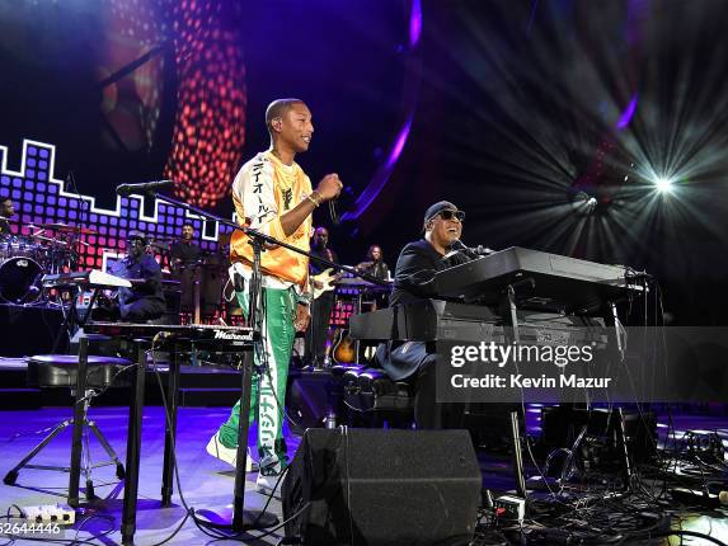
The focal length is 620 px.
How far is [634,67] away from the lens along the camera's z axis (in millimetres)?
9924

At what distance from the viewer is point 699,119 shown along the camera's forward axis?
10194 mm

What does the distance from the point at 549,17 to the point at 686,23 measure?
2.33 metres

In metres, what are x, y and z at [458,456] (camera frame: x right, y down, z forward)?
(0.33, 0.64, 2.16)

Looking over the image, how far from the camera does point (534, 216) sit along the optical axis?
518 inches

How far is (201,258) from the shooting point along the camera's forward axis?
35.7 ft

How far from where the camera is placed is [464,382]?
297cm

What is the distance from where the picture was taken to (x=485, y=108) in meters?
12.4

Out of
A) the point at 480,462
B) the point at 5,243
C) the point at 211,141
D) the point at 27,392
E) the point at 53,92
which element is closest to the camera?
the point at 480,462

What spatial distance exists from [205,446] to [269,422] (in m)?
1.52

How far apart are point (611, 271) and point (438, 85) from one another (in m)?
10.0

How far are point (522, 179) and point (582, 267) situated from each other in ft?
34.1

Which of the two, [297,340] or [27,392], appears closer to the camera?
[27,392]

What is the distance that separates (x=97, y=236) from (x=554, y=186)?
877cm

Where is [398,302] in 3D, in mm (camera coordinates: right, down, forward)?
(202, 176, 3654)

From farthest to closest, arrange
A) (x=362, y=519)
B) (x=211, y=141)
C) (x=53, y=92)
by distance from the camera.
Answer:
(x=211, y=141) → (x=53, y=92) → (x=362, y=519)

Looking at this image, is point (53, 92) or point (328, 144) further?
point (328, 144)

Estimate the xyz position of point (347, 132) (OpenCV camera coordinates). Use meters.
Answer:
(-0.35, -2.99, 13.24)

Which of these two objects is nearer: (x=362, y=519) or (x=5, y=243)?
(x=362, y=519)

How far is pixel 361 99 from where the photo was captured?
13164 mm

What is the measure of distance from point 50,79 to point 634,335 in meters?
10.2

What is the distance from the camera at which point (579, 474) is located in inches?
155

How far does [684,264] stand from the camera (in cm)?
1211
